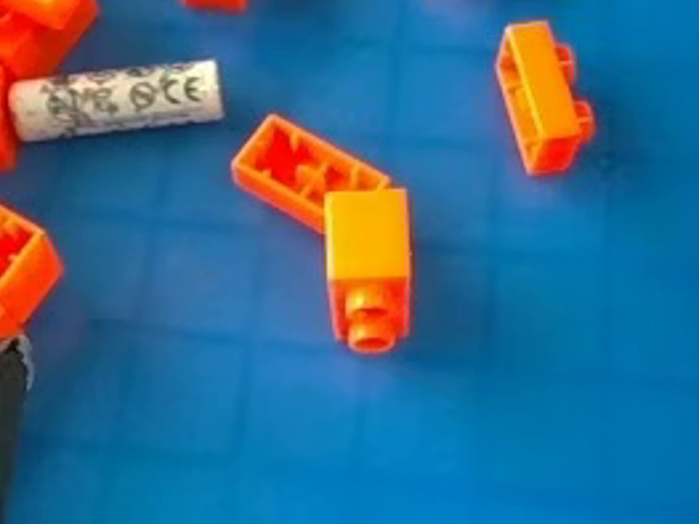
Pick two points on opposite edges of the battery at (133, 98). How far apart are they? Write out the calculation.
Actual span ≈ 4.4 cm
Edges: (12, 113), (218, 89)
Span in pixels = √((218 - 12)² + (113 - 89)²) = 207 px
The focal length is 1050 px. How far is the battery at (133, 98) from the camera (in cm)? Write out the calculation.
Distance = focal length · actual span / span in pixels = 1050 · 4.4 / 207 = 22.3 cm
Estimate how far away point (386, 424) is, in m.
0.20
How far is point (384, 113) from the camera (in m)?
0.23
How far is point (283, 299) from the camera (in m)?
0.21
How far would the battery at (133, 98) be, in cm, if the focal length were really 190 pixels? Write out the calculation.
Distance = focal length · actual span / span in pixels = 190 · 4.4 / 207 = 4.0 cm
